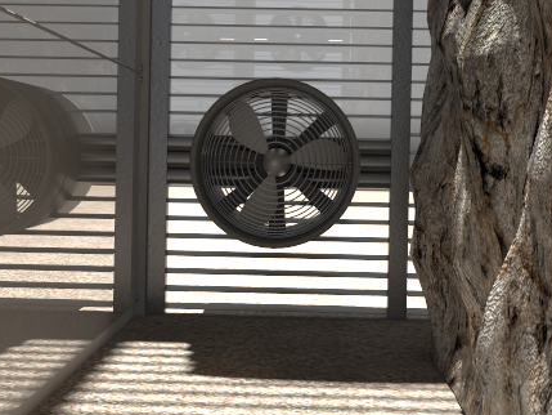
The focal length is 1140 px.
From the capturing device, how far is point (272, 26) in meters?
11.9

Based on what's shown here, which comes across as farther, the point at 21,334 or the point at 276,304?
the point at 276,304

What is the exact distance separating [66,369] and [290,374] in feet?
5.70

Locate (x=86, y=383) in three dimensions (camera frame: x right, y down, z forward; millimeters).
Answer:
(-1407, 1304, 8545)

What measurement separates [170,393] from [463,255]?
2.38 meters

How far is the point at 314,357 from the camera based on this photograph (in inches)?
385

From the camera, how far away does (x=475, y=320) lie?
7726 millimetres

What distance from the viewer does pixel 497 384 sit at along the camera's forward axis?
564 centimetres

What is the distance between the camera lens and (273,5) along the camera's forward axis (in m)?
12.1

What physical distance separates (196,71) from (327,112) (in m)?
1.52

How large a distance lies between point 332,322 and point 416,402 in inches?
145

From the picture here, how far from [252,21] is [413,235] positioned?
3.79m

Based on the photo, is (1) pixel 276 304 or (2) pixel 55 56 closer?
(2) pixel 55 56

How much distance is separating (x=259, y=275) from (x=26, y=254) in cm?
503

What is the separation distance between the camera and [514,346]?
549cm

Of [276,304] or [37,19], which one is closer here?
[37,19]

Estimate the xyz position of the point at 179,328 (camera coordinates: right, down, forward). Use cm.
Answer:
(-95, 118, 1124)

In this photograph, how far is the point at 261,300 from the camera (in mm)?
12264

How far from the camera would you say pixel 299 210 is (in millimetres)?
12200

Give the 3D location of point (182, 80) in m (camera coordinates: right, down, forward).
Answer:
(-1.01, -1.36, 12.17)

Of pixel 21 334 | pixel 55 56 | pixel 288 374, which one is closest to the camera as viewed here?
pixel 21 334

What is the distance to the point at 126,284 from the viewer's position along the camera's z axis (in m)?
11.3

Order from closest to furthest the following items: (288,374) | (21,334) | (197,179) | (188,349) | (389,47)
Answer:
(21,334), (288,374), (188,349), (197,179), (389,47)
